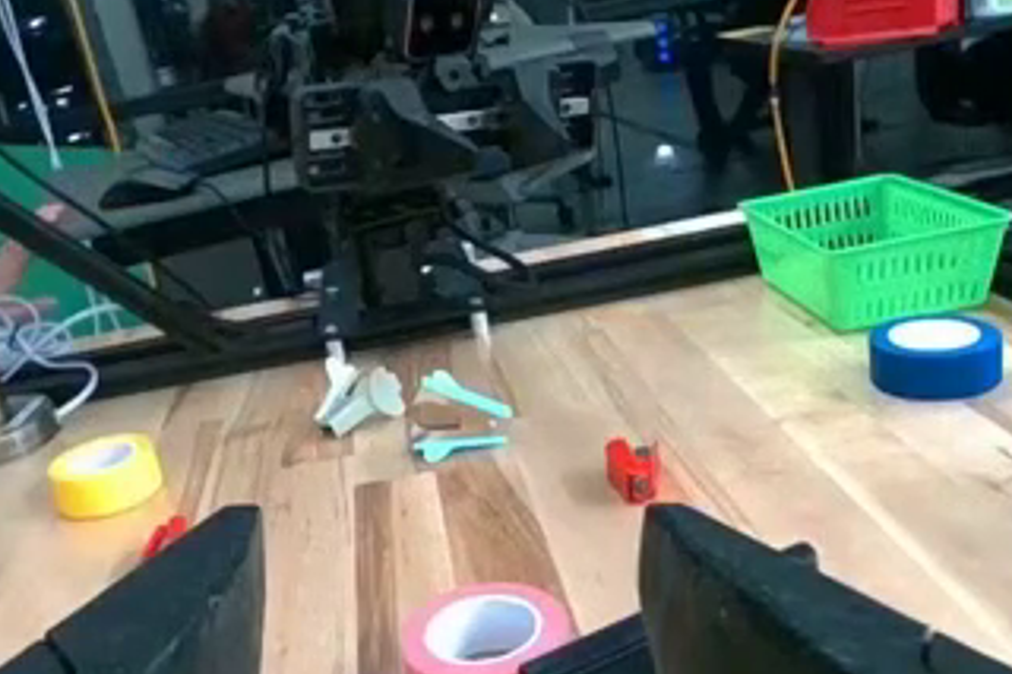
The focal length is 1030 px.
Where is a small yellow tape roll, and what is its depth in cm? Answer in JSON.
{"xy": [109, 466], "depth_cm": 57.7}
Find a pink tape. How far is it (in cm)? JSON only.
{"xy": [482, 631], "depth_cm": 37.1}
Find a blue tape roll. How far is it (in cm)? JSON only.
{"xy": [937, 352], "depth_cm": 51.6}
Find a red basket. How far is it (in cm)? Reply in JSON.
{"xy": [896, 4], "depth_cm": 222.6}
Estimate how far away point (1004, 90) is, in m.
2.608
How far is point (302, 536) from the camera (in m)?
0.513
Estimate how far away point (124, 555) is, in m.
0.532
